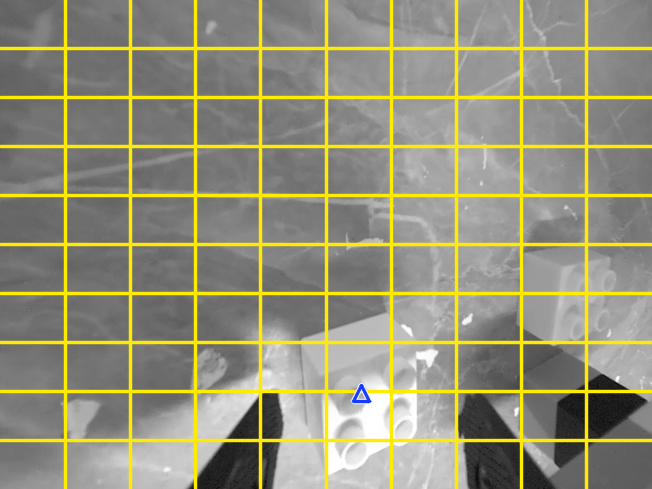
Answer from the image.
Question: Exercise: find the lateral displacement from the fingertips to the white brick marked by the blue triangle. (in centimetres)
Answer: left: 0.1

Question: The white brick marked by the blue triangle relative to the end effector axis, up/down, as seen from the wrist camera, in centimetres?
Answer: up: 0.1

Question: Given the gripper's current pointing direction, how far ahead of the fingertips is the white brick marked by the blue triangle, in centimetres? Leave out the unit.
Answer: 0.5

